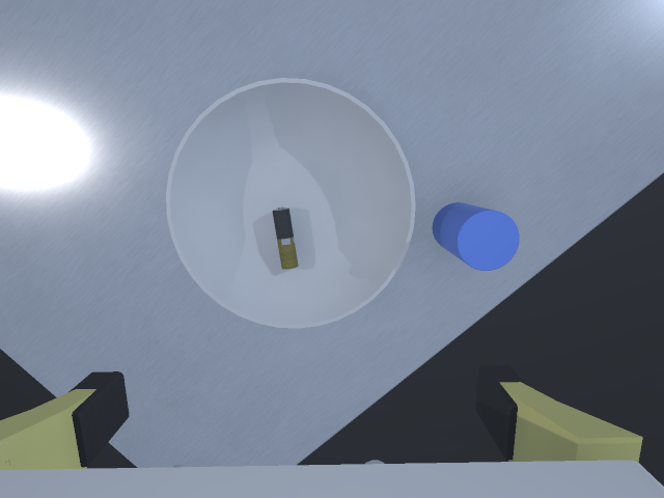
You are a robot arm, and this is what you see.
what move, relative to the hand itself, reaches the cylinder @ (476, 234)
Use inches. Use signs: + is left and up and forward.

[-4.2, +1.0, +5.7]

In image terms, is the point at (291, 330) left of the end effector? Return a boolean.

true

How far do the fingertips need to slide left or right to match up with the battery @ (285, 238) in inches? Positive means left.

+1.1

